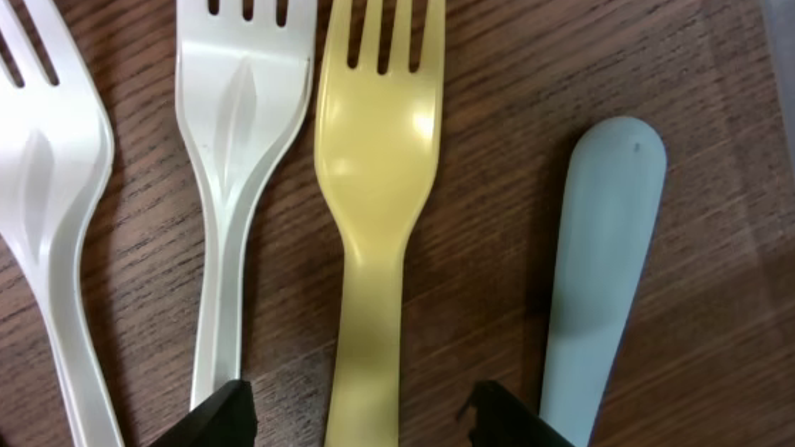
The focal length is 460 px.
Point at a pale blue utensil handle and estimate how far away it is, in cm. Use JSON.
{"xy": [617, 165], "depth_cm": 9.7}
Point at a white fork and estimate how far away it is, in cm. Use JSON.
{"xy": [36, 125], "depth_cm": 8.8}
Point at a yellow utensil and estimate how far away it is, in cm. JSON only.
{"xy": [377, 108], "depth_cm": 9.3}
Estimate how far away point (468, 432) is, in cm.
11.7
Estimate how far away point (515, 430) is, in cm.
7.1
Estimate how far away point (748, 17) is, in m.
0.10
